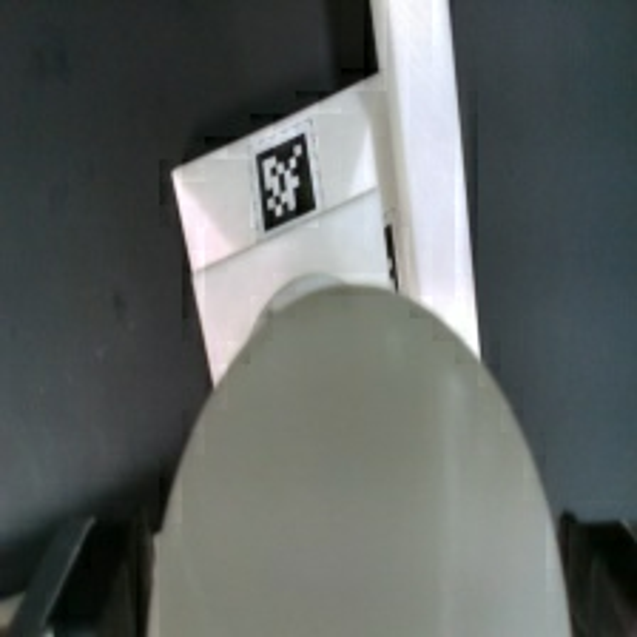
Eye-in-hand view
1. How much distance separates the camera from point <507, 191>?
Roughly 197 millimetres.
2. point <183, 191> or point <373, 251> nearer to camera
Point <373, 251>.
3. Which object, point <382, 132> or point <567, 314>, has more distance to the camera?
Point <567, 314>.
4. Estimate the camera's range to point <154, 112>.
Roughly 181 millimetres.
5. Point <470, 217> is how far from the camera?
Roughly 197 millimetres.
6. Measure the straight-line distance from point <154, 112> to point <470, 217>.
Roughly 135 millimetres.
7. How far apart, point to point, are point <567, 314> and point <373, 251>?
Roughly 124 millimetres.
